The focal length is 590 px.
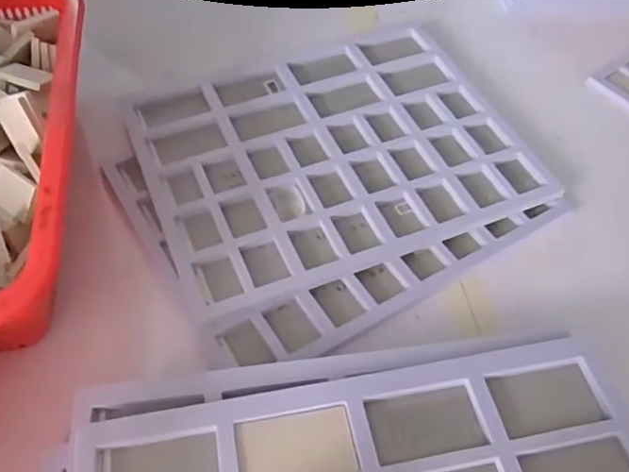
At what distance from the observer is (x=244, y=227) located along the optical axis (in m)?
0.624

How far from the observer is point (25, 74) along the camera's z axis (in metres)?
0.601

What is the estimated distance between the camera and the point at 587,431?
0.477 meters

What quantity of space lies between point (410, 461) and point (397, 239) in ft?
0.783

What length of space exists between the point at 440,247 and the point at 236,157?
0.252 meters

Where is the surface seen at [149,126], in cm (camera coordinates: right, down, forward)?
(-20.1, -13.3, 72.1)

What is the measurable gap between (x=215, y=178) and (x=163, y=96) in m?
0.158

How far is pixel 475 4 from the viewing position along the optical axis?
2.881 ft

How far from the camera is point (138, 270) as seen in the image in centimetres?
62.6

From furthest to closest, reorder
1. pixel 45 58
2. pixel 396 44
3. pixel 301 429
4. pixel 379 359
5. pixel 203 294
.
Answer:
1. pixel 396 44
2. pixel 45 58
3. pixel 203 294
4. pixel 379 359
5. pixel 301 429

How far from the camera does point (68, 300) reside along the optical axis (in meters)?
0.614

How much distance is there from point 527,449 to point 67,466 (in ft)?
1.157

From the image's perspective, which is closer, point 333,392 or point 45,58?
point 333,392

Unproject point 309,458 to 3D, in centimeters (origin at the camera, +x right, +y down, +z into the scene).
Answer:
(-0.4, 16.9, 45.3)

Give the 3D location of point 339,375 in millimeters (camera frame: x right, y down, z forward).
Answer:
(22, 118, 504)

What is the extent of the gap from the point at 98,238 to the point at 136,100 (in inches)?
7.62

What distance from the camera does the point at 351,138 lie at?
0.701m

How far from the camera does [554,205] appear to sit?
2.165 ft

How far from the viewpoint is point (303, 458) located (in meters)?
0.453

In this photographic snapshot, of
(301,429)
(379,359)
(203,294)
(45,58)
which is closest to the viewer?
(301,429)

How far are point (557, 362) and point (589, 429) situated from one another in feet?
0.190

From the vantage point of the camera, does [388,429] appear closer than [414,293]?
Yes
